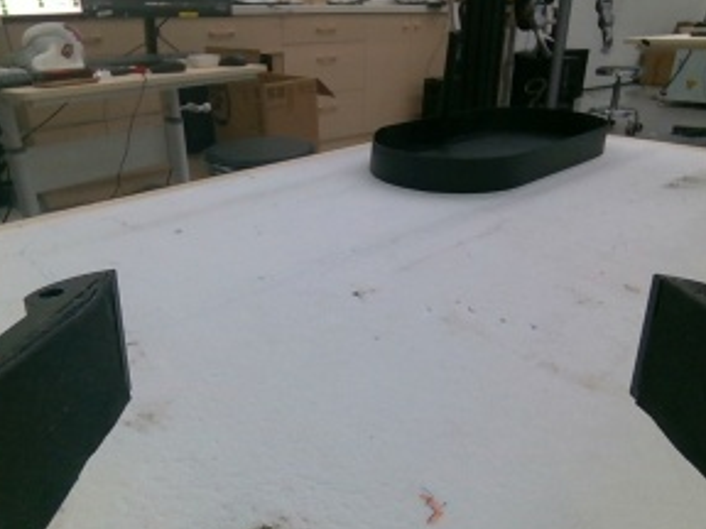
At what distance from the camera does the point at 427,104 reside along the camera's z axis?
3439mm

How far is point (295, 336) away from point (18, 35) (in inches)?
74.46

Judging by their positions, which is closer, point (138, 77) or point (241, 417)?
point (241, 417)

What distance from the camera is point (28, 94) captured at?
1.271 meters

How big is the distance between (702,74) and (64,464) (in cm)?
541.8

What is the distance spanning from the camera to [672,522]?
160 mm

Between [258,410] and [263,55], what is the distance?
2.691 m

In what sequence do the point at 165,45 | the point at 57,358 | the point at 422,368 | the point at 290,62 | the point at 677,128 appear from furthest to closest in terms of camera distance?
the point at 677,128 > the point at 290,62 > the point at 165,45 > the point at 422,368 > the point at 57,358

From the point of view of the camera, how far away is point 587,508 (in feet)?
0.541

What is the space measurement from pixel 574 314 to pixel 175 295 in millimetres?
207

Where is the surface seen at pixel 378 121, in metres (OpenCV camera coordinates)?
(0.157, -0.906, 3.373)

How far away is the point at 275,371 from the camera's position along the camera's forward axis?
0.224m

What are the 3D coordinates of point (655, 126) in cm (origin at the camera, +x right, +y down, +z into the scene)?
(208.4, -95.7, 376.0)

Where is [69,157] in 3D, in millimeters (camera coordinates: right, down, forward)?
(-1016, -383, 1851)

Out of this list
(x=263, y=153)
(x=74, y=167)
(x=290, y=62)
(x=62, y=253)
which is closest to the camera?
(x=62, y=253)

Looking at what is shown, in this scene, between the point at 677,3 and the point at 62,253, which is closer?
the point at 62,253

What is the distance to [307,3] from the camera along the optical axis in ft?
9.417

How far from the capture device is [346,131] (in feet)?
10.550

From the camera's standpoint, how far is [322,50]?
2.899 meters

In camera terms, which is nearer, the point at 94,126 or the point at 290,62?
the point at 94,126

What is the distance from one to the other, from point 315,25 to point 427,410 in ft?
9.657

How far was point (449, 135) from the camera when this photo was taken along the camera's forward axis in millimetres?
616

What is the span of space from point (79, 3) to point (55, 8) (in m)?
0.074
